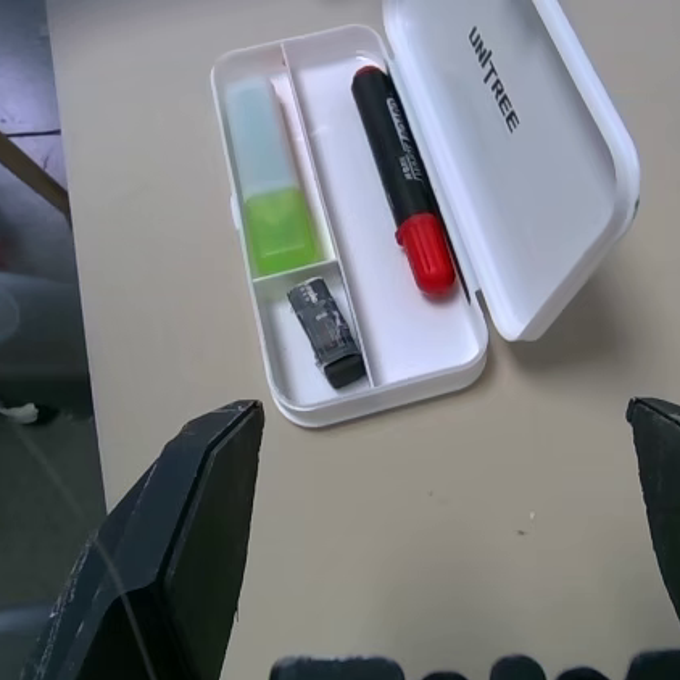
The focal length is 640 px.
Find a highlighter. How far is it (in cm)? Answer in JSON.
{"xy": [276, 216], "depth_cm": 26.7}
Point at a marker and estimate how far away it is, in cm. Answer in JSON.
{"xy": [410, 192], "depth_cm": 26.7}
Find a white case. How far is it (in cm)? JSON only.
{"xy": [539, 197], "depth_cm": 21.6}
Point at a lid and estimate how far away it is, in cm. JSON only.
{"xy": [527, 145], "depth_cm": 22.0}
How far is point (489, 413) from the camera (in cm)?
24.2
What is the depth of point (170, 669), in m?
0.083
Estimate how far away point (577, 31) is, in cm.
31.8
